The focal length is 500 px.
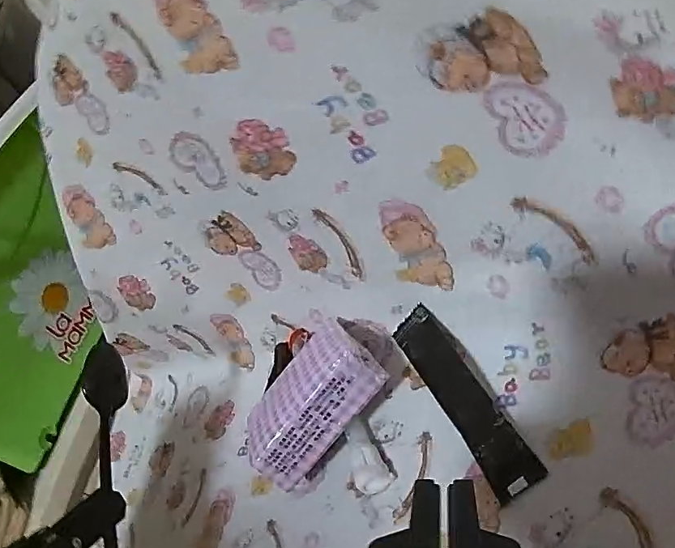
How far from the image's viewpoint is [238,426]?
303 millimetres

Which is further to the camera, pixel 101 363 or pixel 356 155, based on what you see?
pixel 101 363

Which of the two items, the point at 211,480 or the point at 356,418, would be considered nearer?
the point at 356,418

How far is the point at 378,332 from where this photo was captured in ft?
0.83

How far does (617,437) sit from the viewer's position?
14.7 centimetres

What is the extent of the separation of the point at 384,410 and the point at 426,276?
0.223ft

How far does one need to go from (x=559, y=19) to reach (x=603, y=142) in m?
0.04

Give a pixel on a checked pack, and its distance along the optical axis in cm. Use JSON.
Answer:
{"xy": [313, 414], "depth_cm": 21.2}

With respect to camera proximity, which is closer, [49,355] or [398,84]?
[398,84]

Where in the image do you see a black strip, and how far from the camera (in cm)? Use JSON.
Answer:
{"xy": [471, 414], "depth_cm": 19.0}

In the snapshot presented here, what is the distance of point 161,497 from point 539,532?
273 millimetres

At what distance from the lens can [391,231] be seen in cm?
20.8

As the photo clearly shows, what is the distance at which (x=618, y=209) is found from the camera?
15.3cm

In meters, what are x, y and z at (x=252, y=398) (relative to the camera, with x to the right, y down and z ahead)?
(-0.057, 0.078, 0.312)

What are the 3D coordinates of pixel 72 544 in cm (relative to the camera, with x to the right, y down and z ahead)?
(-13.9, 12.1, 19.4)

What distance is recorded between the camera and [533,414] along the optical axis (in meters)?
0.18

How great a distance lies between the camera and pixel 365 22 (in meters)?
0.15

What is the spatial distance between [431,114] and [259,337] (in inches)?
7.73

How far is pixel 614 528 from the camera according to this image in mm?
127
